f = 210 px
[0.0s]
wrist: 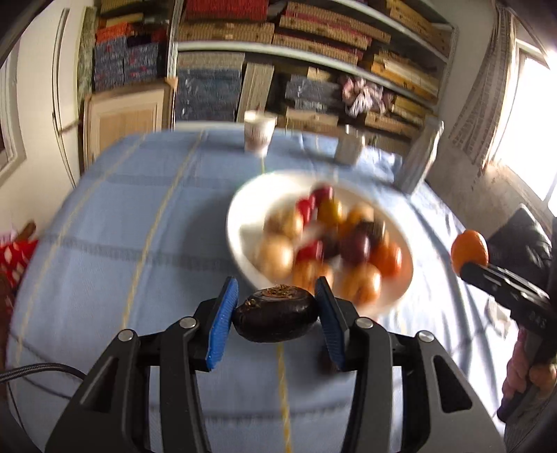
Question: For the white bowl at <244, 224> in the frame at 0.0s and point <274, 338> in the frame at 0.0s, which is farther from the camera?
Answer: The white bowl at <244, 224> in the frame at 0.0s

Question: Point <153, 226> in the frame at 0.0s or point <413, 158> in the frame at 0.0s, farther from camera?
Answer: Point <413, 158> in the frame at 0.0s

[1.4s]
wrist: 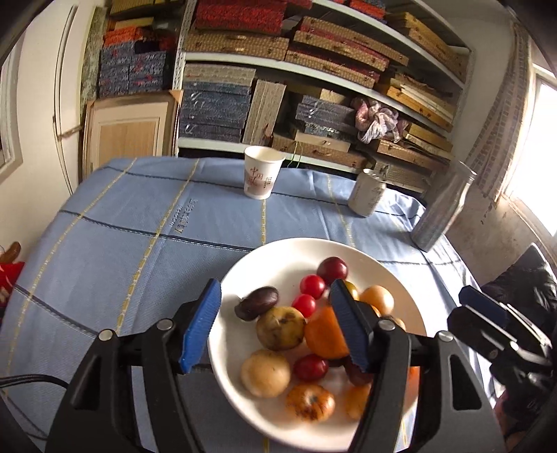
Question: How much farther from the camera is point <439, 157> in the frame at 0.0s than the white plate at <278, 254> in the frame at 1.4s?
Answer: 39.0 in

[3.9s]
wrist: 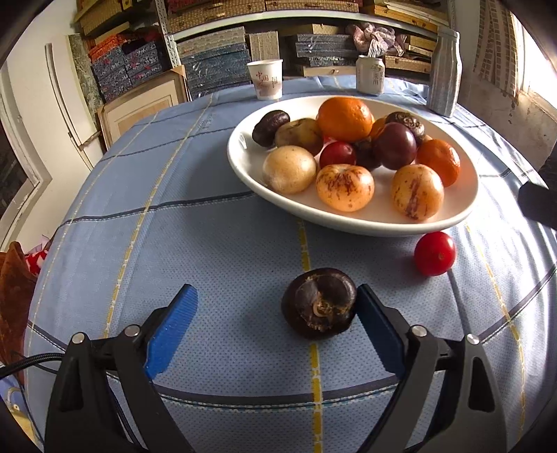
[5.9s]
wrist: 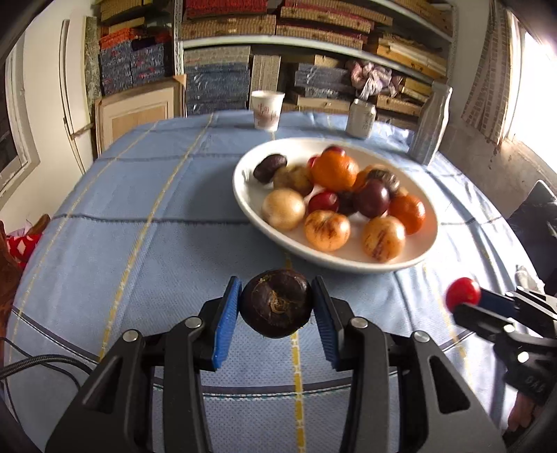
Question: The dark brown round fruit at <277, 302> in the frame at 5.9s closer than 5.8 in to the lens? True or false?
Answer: True

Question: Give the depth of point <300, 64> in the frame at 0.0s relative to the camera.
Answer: 41.1 in

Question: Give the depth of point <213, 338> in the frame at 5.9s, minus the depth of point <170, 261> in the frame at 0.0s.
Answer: -6.1 in

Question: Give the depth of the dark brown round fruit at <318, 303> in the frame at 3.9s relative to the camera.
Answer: 4.0 in

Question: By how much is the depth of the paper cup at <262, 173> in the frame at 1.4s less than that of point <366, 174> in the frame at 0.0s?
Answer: 5.3 in

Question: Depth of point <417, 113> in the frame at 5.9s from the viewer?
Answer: 41.7 in

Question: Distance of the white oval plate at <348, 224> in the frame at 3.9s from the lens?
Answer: 4.3 in

